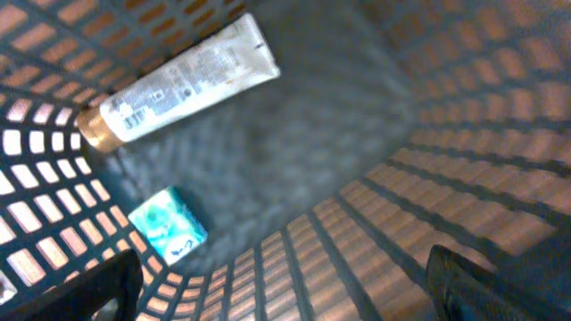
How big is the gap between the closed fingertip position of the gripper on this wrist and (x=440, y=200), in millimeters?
189

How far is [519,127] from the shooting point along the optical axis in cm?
23.0

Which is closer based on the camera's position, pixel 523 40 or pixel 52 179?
pixel 523 40

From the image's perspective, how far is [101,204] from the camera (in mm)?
310

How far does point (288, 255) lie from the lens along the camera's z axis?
11.40 inches

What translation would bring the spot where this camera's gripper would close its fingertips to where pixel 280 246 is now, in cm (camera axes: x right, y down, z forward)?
(-0.6, 5.9, 22.1)

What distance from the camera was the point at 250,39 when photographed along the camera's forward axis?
32.6cm

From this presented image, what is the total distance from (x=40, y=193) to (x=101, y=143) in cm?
6.9

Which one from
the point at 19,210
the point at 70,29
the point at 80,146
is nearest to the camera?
the point at 70,29

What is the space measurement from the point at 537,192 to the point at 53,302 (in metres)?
0.246

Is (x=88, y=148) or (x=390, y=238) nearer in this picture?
(x=390, y=238)

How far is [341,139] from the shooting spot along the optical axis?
35.4 cm

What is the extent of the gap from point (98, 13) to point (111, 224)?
20.9cm

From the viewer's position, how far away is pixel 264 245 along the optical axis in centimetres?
34.0

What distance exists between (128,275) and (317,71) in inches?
12.17

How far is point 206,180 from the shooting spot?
349 mm

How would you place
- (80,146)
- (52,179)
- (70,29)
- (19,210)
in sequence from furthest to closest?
1. (80,146)
2. (52,179)
3. (19,210)
4. (70,29)

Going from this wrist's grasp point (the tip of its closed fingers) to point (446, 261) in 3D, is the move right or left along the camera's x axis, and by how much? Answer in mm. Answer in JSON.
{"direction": "right", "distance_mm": 48}

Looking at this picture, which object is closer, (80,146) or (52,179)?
(52,179)

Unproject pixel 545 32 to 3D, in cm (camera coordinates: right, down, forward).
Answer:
(17.7, -8.8, 19.6)

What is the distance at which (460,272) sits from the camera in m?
0.078

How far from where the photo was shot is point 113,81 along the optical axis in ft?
0.936

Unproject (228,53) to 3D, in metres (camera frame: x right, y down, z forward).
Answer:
(-0.064, -0.120, 0.320)

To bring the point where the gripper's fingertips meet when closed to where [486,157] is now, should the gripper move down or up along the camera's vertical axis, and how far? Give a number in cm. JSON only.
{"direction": "up", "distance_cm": 3.7}

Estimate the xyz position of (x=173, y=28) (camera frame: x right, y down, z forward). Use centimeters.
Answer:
(-10.6, -12.4, 26.9)

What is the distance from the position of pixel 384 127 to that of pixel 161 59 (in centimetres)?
26.4

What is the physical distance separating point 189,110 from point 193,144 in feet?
0.153
